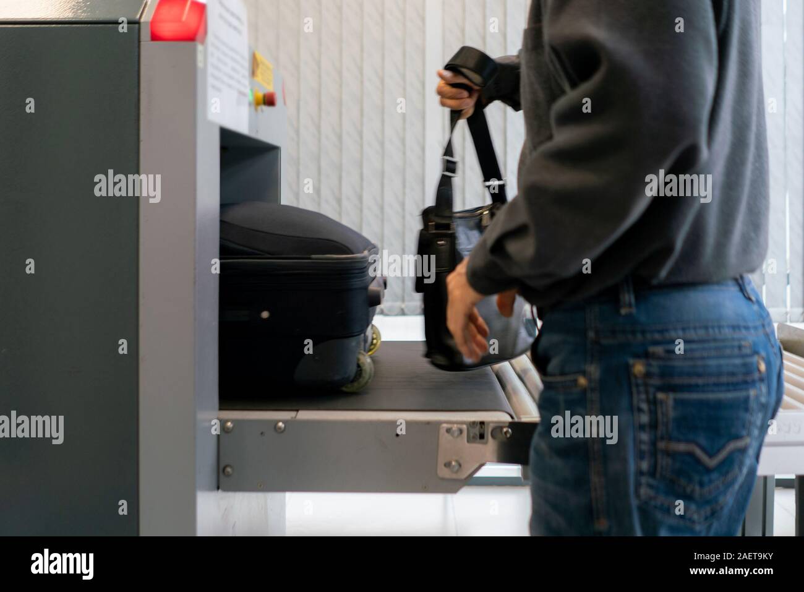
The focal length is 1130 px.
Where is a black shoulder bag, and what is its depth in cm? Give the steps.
Location: (464, 237)
Endpoints: (466, 47), (466, 367)
Span in pixels = 367 − 47 = 320 px
Real span ≈ 53.9 cm
Depth = focal length × real span / span in pixels = 1130 × 53.9 / 320 = 190.3 cm
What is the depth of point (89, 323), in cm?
164.8
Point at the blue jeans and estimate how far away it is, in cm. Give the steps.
Location: (654, 410)
Endpoints: (562, 533), (748, 280)
Span in pixels = √((748 − 562)² + (533 − 280)²) = 314 px
Real span ≈ 37.5 cm
Depth = focal length × real span / span in pixels = 1130 × 37.5 / 314 = 135.0 cm
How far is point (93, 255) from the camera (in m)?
1.641
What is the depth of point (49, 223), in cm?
164.2
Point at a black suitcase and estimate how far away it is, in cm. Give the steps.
Location: (294, 300)
Endpoints: (268, 203), (318, 388)
Span in pixels = √((318 − 268)² + (388 − 203)²) = 192 px
Real span ≈ 31.0 cm
Depth = focal length × real span / span in pixels = 1130 × 31.0 / 192 = 182.4 cm
